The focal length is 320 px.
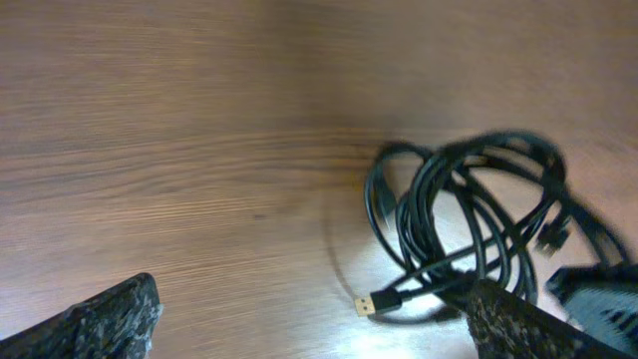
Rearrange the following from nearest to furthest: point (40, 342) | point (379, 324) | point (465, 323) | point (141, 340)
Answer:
1. point (40, 342)
2. point (141, 340)
3. point (379, 324)
4. point (465, 323)

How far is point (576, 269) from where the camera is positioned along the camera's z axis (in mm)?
151

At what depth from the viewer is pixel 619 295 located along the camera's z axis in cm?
14.1

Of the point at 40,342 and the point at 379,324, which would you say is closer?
the point at 40,342

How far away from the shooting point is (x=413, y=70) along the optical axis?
0.977 ft

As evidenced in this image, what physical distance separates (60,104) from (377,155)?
242 mm

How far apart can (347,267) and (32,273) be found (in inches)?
9.32

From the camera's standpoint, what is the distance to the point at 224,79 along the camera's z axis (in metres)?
0.25

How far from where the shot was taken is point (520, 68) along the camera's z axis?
1.116 feet

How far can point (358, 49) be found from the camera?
27.8cm

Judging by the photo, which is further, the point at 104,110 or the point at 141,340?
the point at 104,110

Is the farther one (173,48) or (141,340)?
(173,48)

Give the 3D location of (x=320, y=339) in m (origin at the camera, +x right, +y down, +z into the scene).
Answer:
(0.001, 0.148, 0.299)

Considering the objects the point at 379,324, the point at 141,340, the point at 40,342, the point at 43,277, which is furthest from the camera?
the point at 379,324

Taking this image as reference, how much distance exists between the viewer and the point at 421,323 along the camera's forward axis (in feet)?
1.10

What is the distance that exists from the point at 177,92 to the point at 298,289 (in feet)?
0.62

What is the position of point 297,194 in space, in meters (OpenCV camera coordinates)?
(-0.019, 0.013, 0.275)

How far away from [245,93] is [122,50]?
0.09 m

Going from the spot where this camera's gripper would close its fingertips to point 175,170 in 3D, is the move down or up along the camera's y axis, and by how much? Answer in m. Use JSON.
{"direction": "up", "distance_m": 0.041}

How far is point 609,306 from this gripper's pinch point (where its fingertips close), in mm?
142

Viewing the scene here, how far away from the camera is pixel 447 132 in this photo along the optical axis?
1.045 feet

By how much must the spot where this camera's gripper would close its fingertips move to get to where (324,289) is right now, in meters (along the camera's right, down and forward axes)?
(0.005, 0.066, 0.199)

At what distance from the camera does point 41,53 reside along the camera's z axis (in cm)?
20.7

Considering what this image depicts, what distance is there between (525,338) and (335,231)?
0.727 feet

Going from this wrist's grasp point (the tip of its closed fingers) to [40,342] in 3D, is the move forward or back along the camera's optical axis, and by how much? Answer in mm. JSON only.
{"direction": "back", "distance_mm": 38}

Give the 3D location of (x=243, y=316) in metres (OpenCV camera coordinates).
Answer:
(-0.064, 0.115, 0.272)

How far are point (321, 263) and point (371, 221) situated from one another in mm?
59
